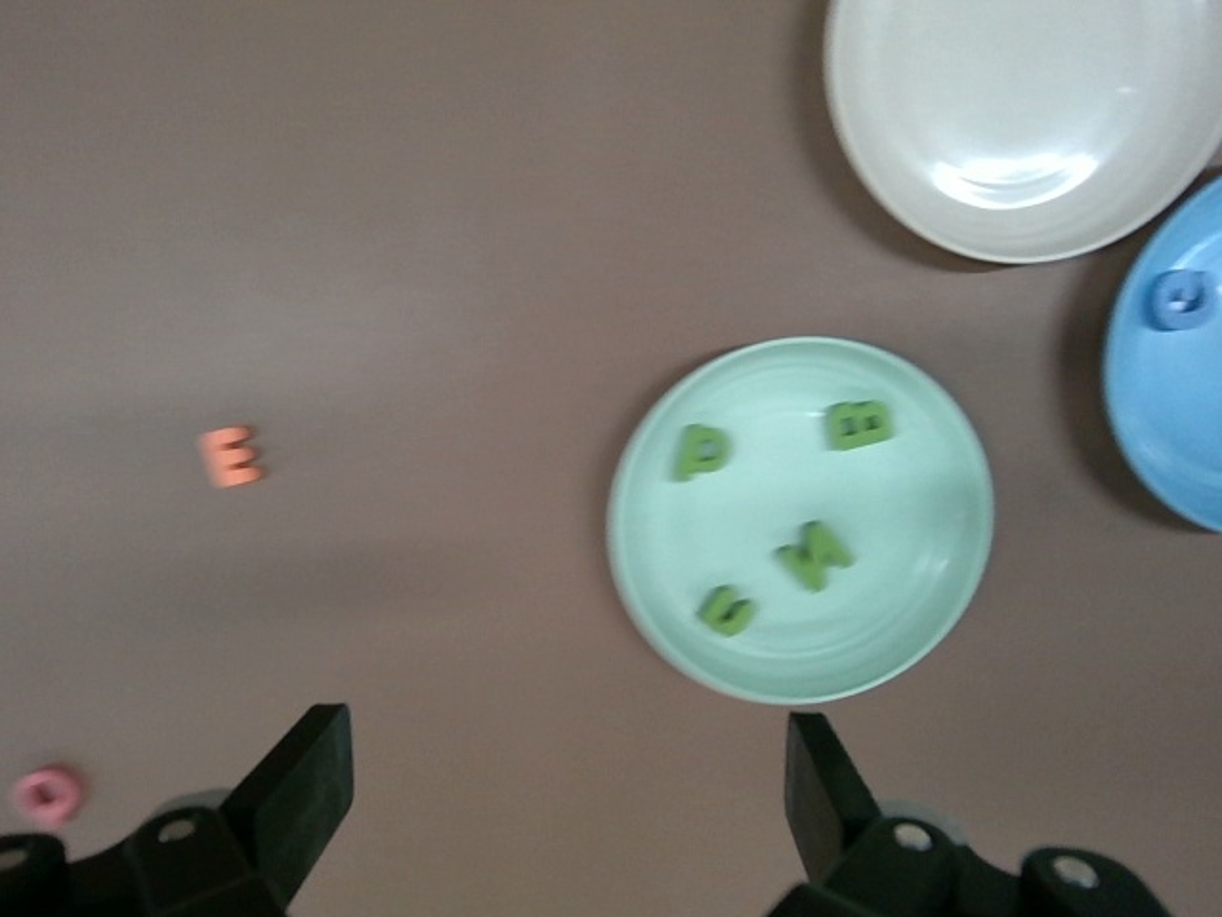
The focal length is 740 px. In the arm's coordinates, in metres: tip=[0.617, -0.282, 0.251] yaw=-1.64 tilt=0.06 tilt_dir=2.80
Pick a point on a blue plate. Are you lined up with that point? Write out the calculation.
Blue plate: at (1165, 335)
Where the gripper would land: (605, 513)
Offset right in the picture ≈ 0.296 m
Offset up in the picture ≈ 0.092 m
Picture right, in the arm's axes = (cos(yaw), sin(yaw)) = (cos(-1.64), sin(-1.64)) = (-0.069, -0.998)
Picture up, in the arm's axes = (-sin(yaw), cos(yaw)) = (0.998, -0.069)
Move = offset right × picture right + offset up × picture up = 0.296 × (-0.069, -0.998) + 0.092 × (0.998, -0.069) = (0.071, -0.302) m
Goal = tip + move = (0.617, -0.282) + (0.071, -0.302) = (0.688, -0.584) m
Length of the move = √(0.071² + (-0.302)²) = 0.310 m
Lined up (within 0.02 m)? 0.310 ≥ 0.02, so no
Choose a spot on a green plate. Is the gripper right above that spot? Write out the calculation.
Green plate: at (799, 520)
Where the gripper would land: (605, 513)
Offset right in the picture ≈ 0.108 m
Offset up in the picture ≈ -0.006 m
Picture right, in the arm's axes = (cos(yaw), sin(yaw)) = (cos(-1.64), sin(-1.64)) = (-0.069, -0.998)
Picture up, in the arm's axes = (-sin(yaw), cos(yaw)) = (0.998, -0.069)
Move = offset right × picture right + offset up × picture up = 0.108 × (-0.069, -0.998) + (-0.006) × (0.998, -0.069) = (-0.013, -0.107) m
Goal = tip + move = (0.617, -0.282) + (-0.013, -0.107) = (0.604, -0.389) m
Length of the move = √((-0.013)² + (-0.107)²) = 0.108 m
Lined up (within 0.02 m)? 0.108 ≥ 0.02, so no
